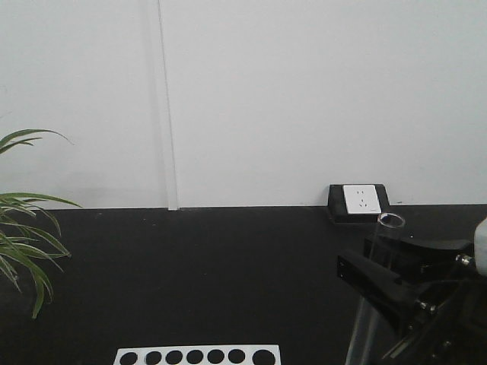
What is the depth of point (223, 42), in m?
0.871
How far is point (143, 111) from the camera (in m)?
0.935
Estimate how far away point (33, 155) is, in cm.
98.3
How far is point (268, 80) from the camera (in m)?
0.908
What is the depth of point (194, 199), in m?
1.046
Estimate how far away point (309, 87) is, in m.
0.919
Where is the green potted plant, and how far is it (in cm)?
(27, 246), 65.5 cm
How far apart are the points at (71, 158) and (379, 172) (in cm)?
83.1
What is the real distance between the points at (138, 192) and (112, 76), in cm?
30.9
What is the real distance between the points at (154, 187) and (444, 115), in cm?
78.2
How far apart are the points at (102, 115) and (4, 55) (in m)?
0.247
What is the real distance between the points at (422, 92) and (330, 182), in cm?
31.9
